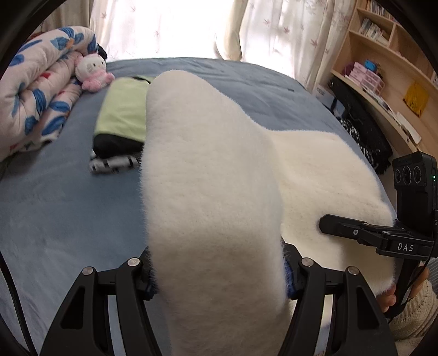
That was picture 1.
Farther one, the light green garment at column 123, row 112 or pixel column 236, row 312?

The light green garment at column 123, row 112, I'd say.

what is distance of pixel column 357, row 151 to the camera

Looks like 62.1 cm.

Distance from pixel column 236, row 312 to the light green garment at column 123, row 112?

About 42.1 cm apart.

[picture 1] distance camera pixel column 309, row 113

Maybe 69.3 cm.

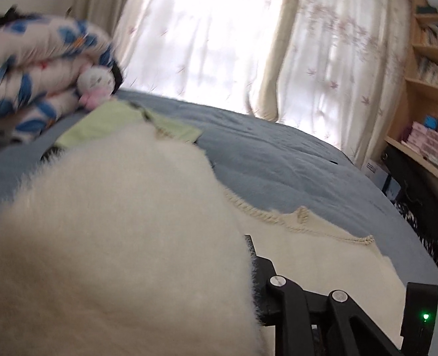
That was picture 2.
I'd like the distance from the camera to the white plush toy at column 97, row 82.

Approximately 62.1 cm.

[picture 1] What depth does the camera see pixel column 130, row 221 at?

Estimated at 28.3 cm.

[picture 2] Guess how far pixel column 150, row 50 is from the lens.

It's 99.4 cm away.

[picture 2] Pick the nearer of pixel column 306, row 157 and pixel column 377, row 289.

Pixel column 377, row 289, I think.

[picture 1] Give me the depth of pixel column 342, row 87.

Pixel column 342, row 87 sits about 83.8 cm away.

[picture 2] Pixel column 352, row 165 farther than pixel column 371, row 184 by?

by 20.4 cm

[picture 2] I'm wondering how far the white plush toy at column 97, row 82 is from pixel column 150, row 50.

approx 54.2 cm

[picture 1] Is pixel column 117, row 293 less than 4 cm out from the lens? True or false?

false

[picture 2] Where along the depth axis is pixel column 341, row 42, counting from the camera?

Roughly 95.1 cm.

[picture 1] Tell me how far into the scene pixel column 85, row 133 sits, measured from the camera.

It's 37.8 cm away.

